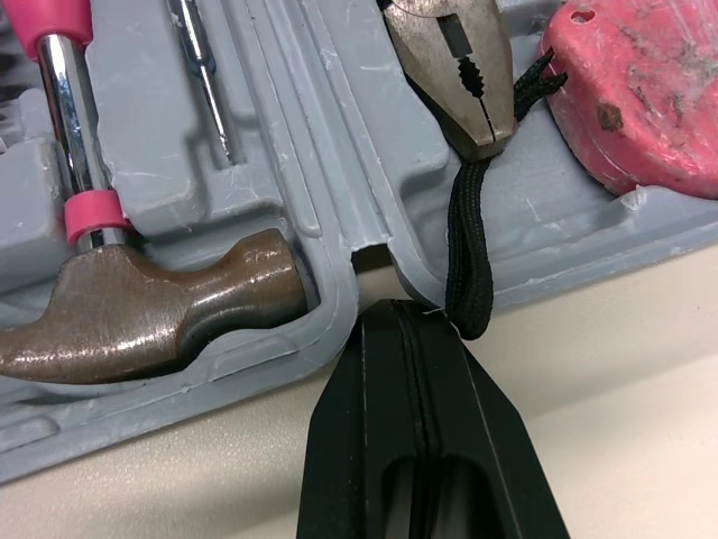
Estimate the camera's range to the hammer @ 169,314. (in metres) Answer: 0.084 m.
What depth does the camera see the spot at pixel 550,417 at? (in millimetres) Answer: 99 mm.
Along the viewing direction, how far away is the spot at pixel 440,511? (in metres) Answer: 0.063 m.
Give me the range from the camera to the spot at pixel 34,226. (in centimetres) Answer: 8.8 cm.
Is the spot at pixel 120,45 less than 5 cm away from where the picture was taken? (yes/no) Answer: No.
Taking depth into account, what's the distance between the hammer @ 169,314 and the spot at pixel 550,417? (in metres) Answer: 0.084 m.
